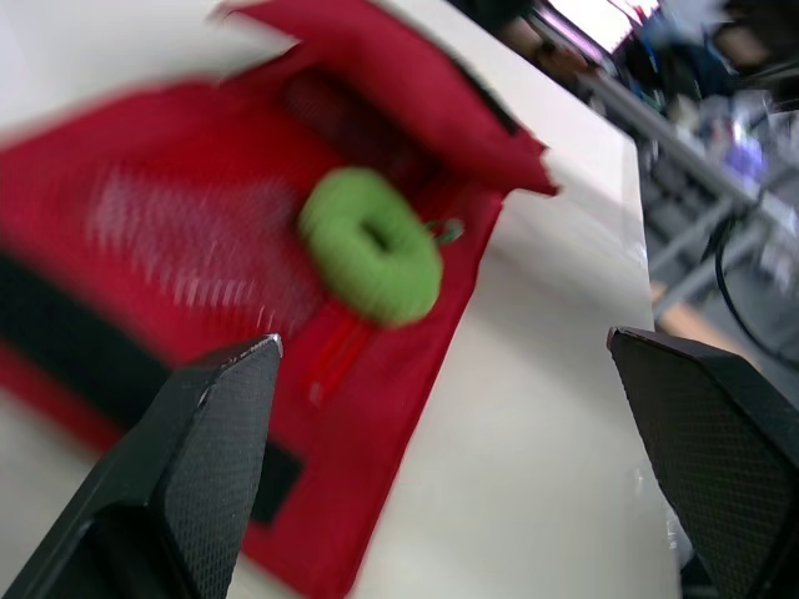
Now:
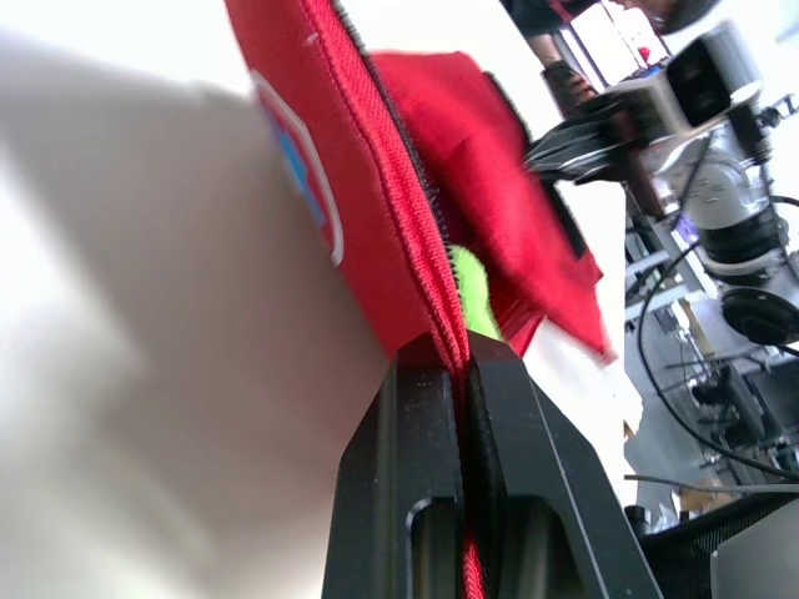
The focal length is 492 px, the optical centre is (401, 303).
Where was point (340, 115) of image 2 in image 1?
moved
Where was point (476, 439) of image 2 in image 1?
on the gripper
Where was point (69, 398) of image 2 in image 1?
out of view
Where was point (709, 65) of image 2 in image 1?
out of view
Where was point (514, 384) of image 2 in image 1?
on the gripper
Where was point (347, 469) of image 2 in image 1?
on the gripper
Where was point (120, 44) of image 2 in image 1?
out of view
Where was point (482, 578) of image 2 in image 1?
on the gripper
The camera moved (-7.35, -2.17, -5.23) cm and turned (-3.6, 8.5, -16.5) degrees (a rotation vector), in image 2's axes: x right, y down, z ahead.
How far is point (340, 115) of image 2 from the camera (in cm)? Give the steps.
Same point in image 1: it moved, so can't triangulate
Depth by eye ≈ 7.9 cm
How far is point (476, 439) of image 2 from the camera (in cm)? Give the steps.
Same point in image 1: it moves with the camera, so can't triangulate
Depth by eye ≈ 6.8 cm
